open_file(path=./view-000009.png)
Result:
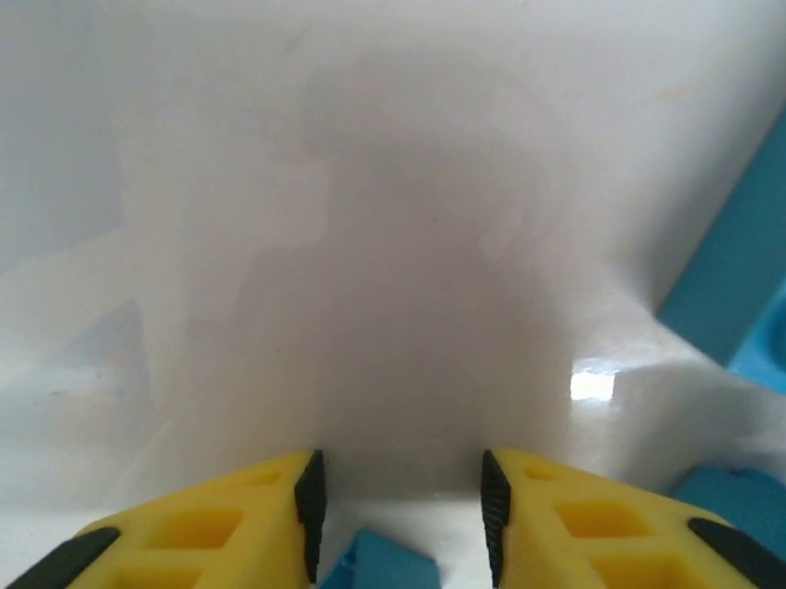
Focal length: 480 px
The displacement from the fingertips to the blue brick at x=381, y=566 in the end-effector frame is 0.4 cm left, 1.4 cm down and 1.0 cm back.
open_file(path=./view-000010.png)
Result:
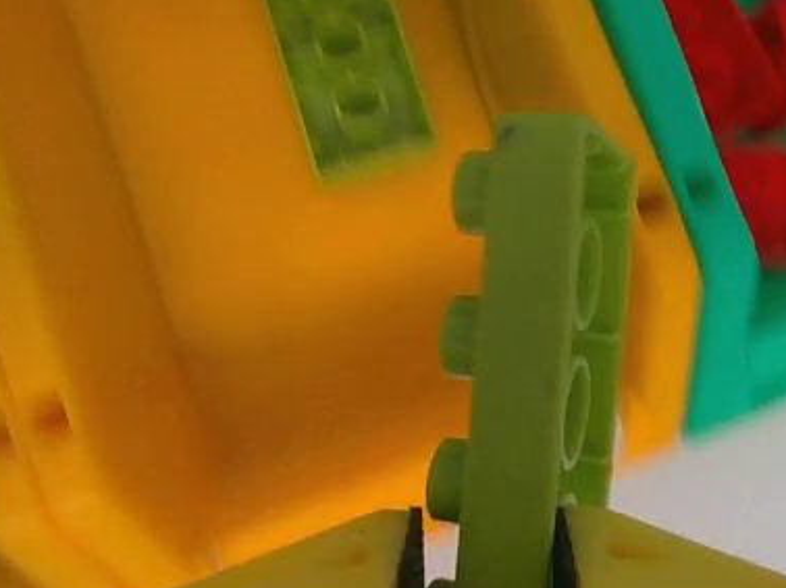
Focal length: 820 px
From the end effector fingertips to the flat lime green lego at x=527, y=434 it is 2.1 cm.
